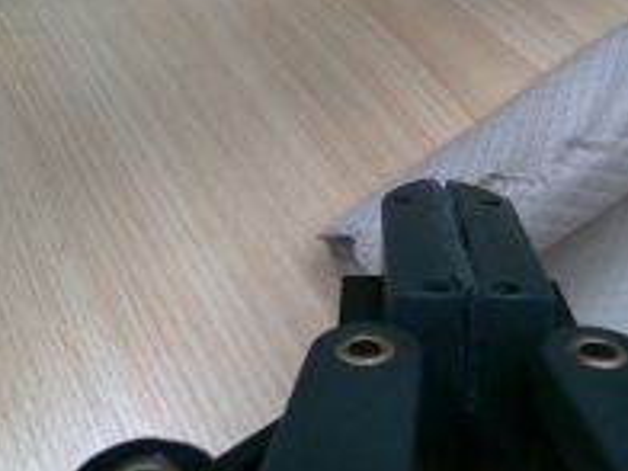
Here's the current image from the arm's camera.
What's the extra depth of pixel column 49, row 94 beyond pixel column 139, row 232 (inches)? 1.0 inches
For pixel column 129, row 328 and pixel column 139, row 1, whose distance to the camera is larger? pixel column 139, row 1
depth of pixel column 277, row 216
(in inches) 6.0 inches
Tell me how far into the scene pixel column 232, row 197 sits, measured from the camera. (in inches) 6.2 inches
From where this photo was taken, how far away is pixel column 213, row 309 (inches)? 5.6 inches
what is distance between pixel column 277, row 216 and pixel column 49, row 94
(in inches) 2.8 inches
